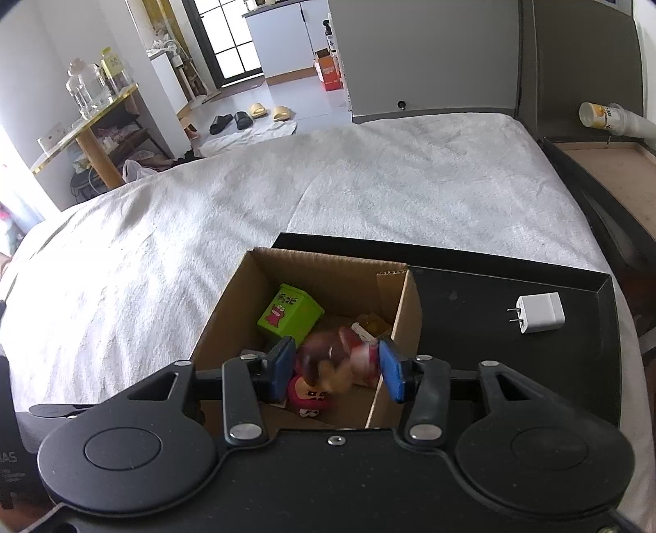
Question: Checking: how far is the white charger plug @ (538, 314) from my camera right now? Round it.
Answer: 25 cm

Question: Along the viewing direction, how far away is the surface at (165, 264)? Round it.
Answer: 46 cm

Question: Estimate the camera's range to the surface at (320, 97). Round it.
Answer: 189 cm

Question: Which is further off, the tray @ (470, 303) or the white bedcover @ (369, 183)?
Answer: the white bedcover

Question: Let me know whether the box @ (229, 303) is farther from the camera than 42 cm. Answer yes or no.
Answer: no

